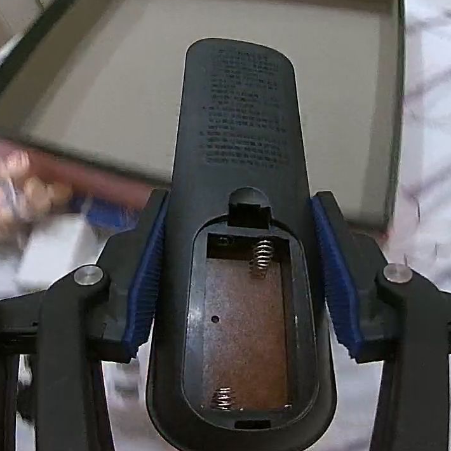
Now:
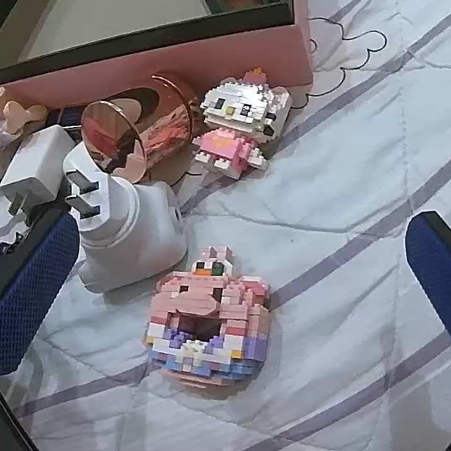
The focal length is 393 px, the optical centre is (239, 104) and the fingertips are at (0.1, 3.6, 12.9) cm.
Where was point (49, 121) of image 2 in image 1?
[74, 205]
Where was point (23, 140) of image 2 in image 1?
[42, 223]
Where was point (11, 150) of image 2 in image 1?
[25, 228]
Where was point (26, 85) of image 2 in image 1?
[52, 162]
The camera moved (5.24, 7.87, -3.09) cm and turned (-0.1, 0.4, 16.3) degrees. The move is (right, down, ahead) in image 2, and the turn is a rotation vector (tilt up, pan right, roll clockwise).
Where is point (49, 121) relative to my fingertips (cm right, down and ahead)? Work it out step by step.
In image 1: (74, 205)
Lens distortion: too large to triangulate
Depth by eye ≈ 26.0 cm
Right of the camera ≈ -13.7 cm
Down from the camera ≈ 1.2 cm
Offset = (right, down, depth) - fingertips = (-13.7, 1.2, 26.0) - (0.1, 3.6, 12.9) = (-13.8, -2.4, 13.1) cm
Would closing now pinch that exact spot? no
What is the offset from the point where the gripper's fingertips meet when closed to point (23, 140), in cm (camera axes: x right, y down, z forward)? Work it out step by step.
In image 1: (42, 223)
Lens distortion: too large to triangulate
Depth by eye ≈ 24.8 cm
Right of the camera ≈ -15.3 cm
Down from the camera ≈ 2.6 cm
Offset = (right, down, depth) - fingertips = (-15.3, 2.6, 24.8) - (0.1, 3.6, 12.9) = (-15.4, -1.0, 11.9) cm
Would closing now pinch that exact spot? no
